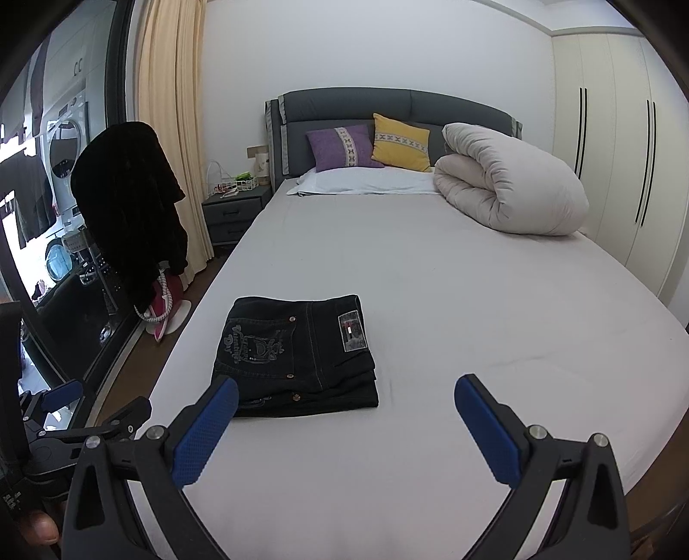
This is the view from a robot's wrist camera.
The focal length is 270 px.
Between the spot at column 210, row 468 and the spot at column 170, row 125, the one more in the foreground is the spot at column 210, row 468.
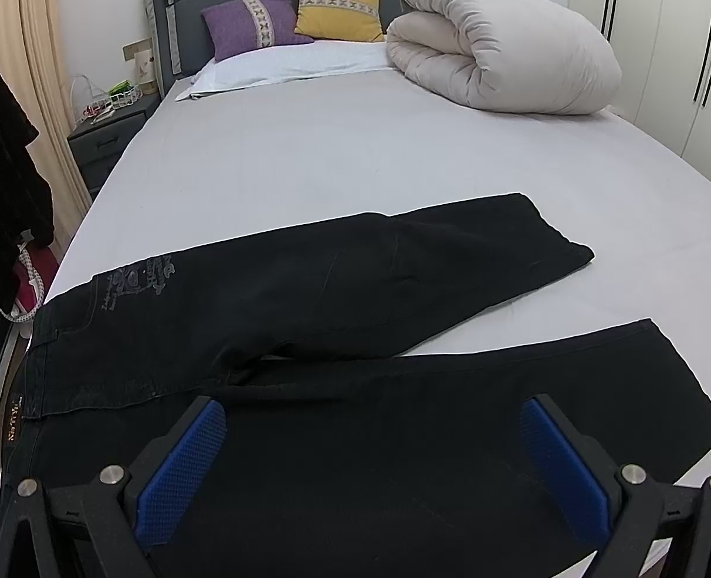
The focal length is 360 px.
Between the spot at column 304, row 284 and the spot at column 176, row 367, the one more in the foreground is the spot at column 176, row 367.
